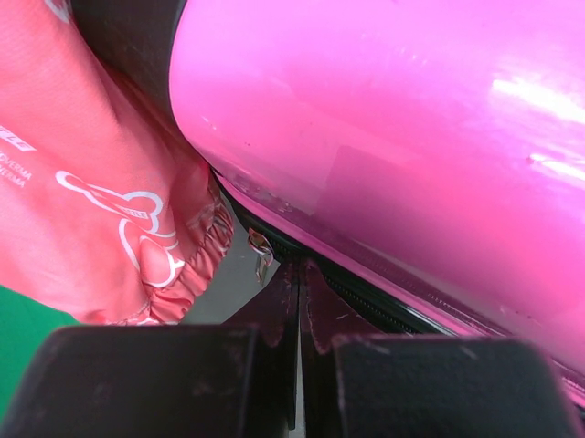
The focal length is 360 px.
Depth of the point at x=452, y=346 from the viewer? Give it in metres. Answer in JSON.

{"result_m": 0.033}

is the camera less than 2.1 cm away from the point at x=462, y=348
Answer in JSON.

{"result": false}

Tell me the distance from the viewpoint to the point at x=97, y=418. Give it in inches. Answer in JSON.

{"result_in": 1.2}

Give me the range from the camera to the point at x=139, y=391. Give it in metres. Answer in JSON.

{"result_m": 0.031}

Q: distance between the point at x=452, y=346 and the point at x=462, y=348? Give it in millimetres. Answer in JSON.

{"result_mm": 1}

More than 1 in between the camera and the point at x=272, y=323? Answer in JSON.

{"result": true}

